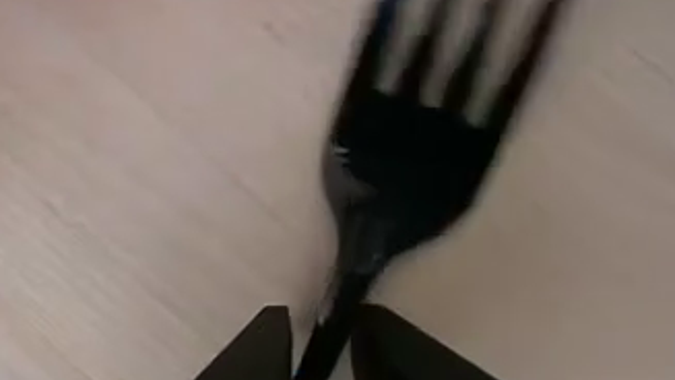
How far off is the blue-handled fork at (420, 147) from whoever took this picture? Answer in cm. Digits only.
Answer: 10.4
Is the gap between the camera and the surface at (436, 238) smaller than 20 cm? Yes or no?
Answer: yes
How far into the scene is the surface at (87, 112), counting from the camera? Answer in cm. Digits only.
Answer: 11.3
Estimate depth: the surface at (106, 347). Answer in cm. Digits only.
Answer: 11.6
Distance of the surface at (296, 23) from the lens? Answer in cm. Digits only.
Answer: 10.7
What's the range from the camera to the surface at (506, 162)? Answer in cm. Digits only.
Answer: 10.5
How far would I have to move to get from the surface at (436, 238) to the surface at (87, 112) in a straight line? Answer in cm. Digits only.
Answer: 6.3
